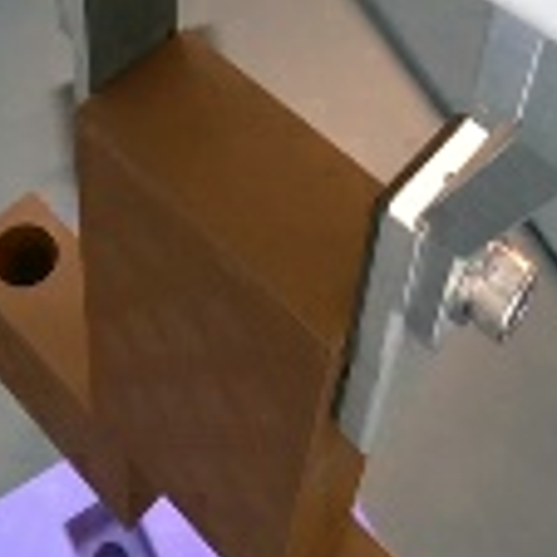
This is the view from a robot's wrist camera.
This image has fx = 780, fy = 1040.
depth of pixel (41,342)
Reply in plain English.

The camera sees pixel (41,342) at a depth of 8.5 inches.

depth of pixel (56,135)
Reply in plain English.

The camera sees pixel (56,135) at a depth of 21.5 inches.

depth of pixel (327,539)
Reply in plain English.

The camera sees pixel (327,539) at a depth of 7.3 inches.

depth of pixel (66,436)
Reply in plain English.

The camera sees pixel (66,436) at a depth of 8.8 inches.

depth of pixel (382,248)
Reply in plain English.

The camera sees pixel (382,248) at a depth of 4.6 inches.

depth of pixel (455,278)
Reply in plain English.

The camera sees pixel (455,278) at a depth of 4.5 inches.

